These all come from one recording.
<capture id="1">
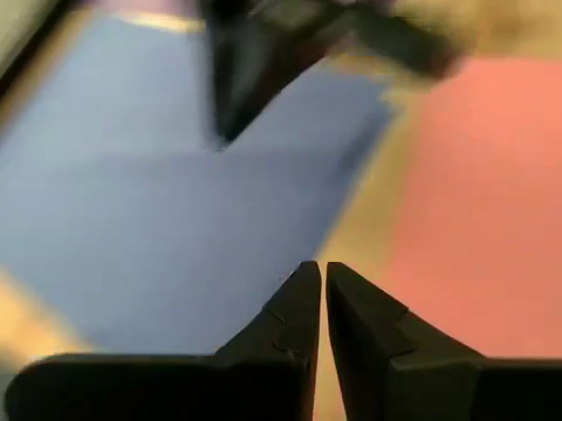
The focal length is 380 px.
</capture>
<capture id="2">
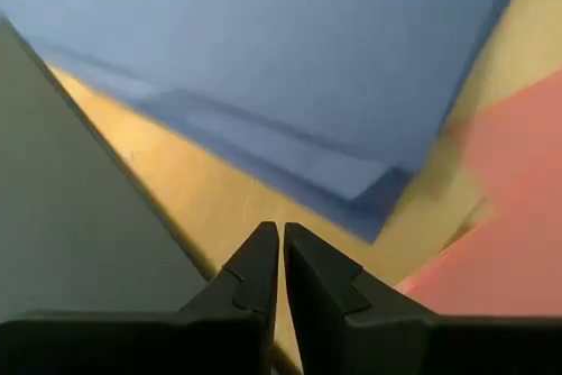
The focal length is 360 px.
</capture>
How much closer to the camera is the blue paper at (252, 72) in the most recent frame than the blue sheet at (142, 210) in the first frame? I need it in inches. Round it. 5
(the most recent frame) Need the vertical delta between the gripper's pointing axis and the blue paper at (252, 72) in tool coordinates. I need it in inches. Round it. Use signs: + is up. 2
